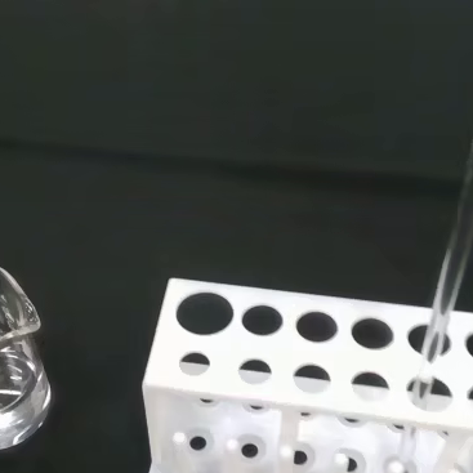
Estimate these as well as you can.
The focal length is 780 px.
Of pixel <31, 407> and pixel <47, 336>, pixel <47, 336> is lower.
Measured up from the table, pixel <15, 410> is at 1.3 in.
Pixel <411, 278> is 0.0 in above the table.
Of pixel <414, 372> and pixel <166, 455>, pixel <414, 372> is higher.
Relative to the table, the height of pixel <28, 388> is 1.6 in.
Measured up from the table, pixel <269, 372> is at 3.2 in.
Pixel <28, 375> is 1.8 in above the table.
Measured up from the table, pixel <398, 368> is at 3.5 in.
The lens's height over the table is 16.2 in.
